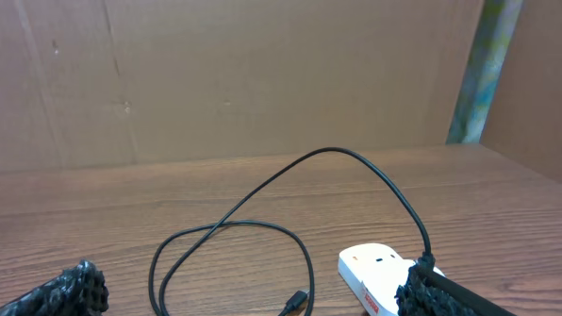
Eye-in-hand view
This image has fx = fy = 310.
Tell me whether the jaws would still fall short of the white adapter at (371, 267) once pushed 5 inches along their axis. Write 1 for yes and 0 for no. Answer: 1
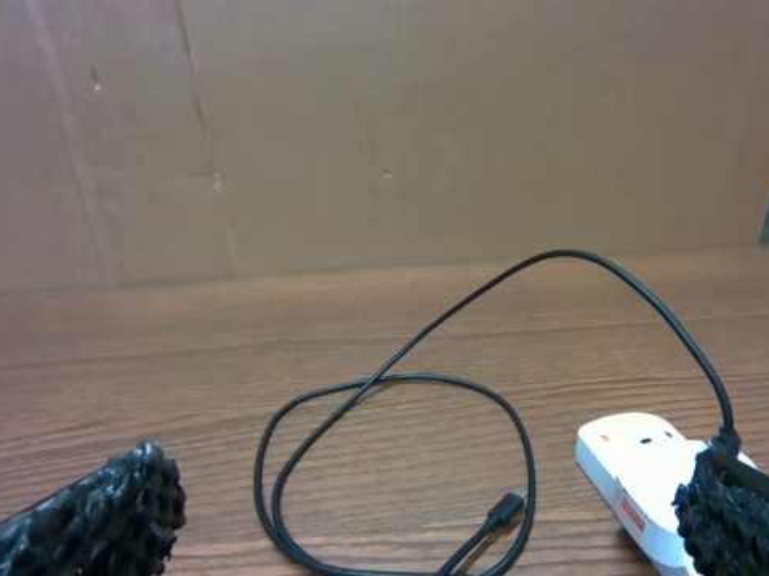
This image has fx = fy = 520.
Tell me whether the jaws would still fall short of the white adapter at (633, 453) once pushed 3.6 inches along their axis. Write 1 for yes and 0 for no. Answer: 1
